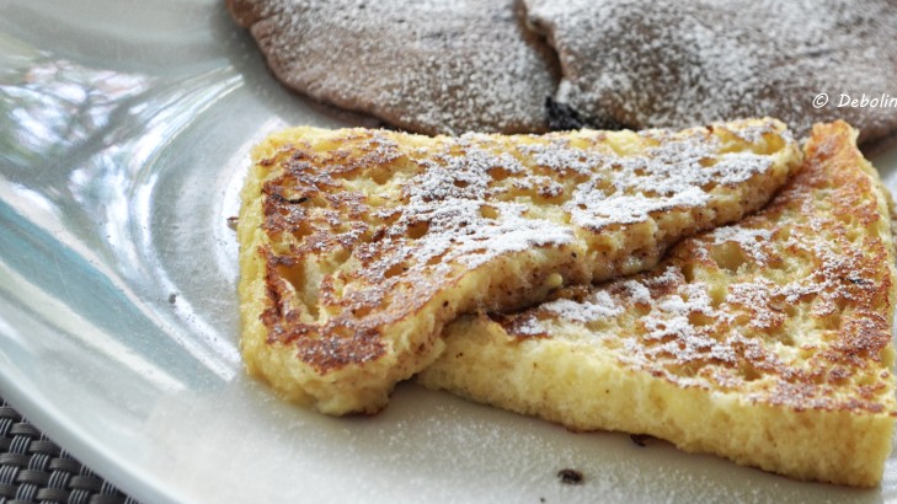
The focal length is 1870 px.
- What's the distance from my viewpoint to the french toast at pixel (460, 236)? In centimeters, please. Roughly is fine. Number only.
= 35
